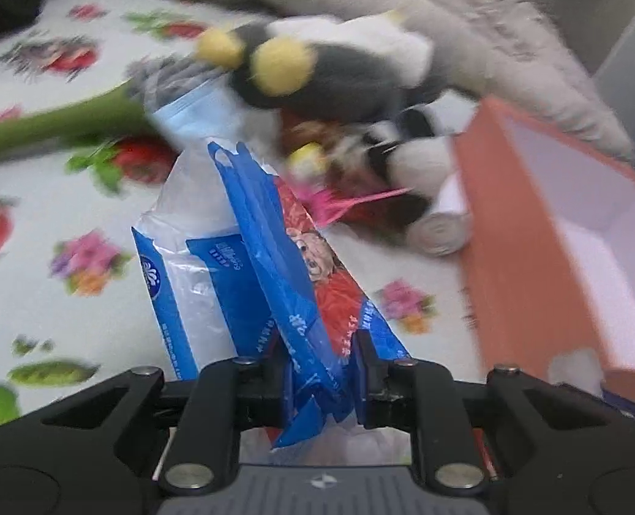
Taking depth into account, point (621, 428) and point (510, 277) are 31.2 cm apart.
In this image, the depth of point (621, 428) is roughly 6.4 cm.
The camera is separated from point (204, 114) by 36.5 cm.
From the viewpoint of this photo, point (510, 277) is 35.8 cm away.
